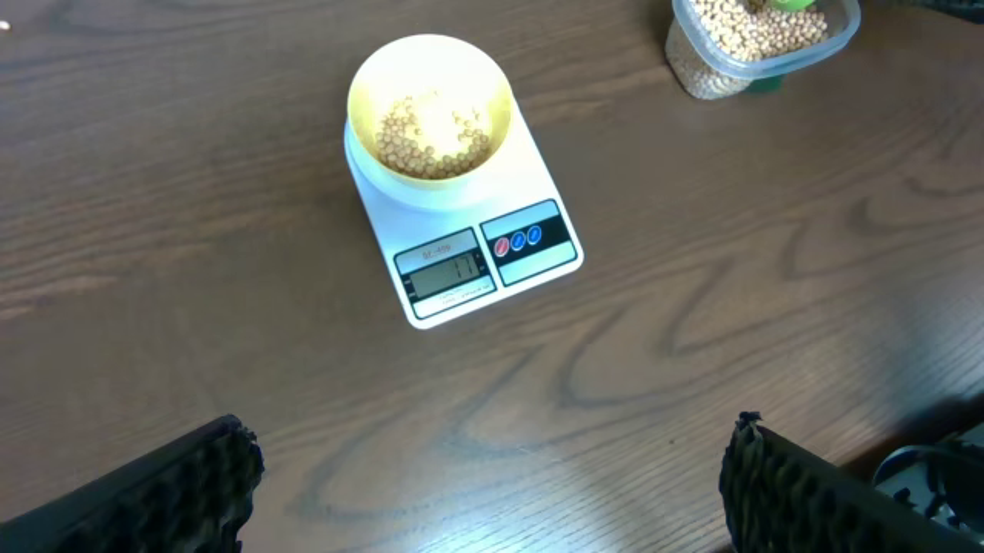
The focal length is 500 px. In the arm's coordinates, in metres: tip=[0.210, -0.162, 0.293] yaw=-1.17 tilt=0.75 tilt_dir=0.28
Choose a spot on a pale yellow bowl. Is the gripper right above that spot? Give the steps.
Pale yellow bowl: pixel (422, 63)
Spot straight below the gripper: (451, 432)
Offset right in the image ≈ -0.033 m
Offset up in the image ≈ 0.269 m
Image right, in the arm's axes = (cos(yaw), sin(yaw)) = (cos(-1.17), sin(-1.17)) = (0.390, -0.921)
Image up, in the arm's axes = (-sin(yaw), cos(yaw)) = (0.921, 0.390)
Move = offset right × image right + offset up × image up = -0.033 × (0.390, -0.921) + 0.269 × (0.921, 0.390) = (0.235, 0.135) m
New position = tip + move = (0.210, -0.162) + (0.235, 0.135) = (0.445, -0.027) m
Length of the move = √(0.235² + 0.135²) = 0.271 m
Lined up (within 0.02 m)? 0.271 ≥ 0.02, so no
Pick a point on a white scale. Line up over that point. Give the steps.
White scale: pixel (480, 251)
Spot straight below the gripper: (451, 432)
Offset right in the image ≈ 0.019 m
Offset up in the image ≈ 0.139 m
Image right, in the arm's axes = (cos(yaw), sin(yaw)) = (cos(-1.17), sin(-1.17)) = (0.390, -0.921)
Image up, in the arm's axes = (-sin(yaw), cos(yaw)) = (0.921, 0.390)
Move = offset right × image right + offset up × image up = 0.019 × (0.390, -0.921) + 0.139 × (0.921, 0.390) = (0.135, 0.037) m
New position = tip + move = (0.210, -0.162) + (0.135, 0.037) = (0.345, -0.125) m
Length of the move = √(0.135² + 0.037²) = 0.140 m
Lined up already (within 0.02 m)? 0.140 ≥ 0.02, so no
